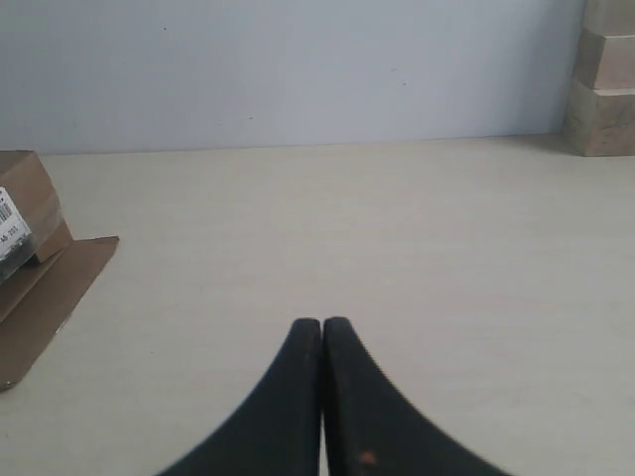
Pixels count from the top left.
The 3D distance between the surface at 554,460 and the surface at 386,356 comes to 0.12m.
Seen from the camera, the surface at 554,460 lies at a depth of 0.28m.
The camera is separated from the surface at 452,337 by 0.36m.
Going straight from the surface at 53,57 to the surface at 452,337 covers 0.59m.
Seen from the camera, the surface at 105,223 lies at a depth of 0.53m.
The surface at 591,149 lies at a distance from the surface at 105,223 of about 0.58m.
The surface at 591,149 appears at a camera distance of 0.60m.
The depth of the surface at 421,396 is 0.32m.
